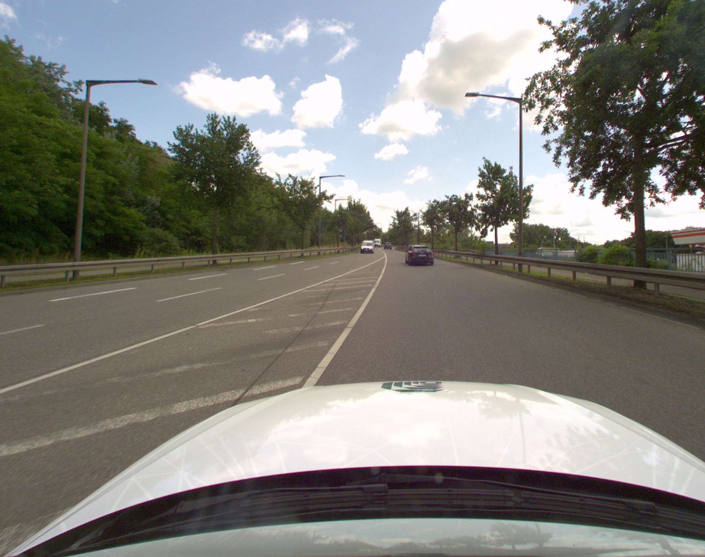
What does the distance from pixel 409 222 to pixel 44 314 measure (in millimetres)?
63430

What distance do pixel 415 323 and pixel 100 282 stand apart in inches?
588

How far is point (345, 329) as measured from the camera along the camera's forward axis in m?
7.00

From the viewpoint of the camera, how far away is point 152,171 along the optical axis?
108 ft

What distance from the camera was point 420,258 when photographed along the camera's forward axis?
955 inches

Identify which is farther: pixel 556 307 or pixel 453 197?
pixel 453 197

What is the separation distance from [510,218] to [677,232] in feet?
38.0

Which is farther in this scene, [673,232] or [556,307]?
[673,232]

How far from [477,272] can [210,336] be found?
595 inches

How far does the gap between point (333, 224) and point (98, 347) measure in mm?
41628

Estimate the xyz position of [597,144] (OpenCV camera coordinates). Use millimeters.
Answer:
(7848, -4201, 10467)

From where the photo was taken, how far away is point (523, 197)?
20.4m

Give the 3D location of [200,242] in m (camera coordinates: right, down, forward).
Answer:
(-13.22, -3.32, 35.34)

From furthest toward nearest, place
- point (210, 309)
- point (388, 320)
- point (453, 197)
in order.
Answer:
point (453, 197)
point (210, 309)
point (388, 320)

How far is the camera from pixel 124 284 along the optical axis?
17.0 m

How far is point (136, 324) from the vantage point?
27.3ft

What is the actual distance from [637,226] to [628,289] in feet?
5.65

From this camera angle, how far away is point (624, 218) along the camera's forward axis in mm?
11532

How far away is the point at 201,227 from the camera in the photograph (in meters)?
35.9

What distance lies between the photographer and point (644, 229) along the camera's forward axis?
885 cm

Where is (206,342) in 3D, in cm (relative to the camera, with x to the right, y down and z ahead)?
(-228, 97, 651)

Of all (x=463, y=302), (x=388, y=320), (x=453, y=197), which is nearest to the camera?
(x=388, y=320)

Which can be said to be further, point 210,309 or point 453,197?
point 453,197
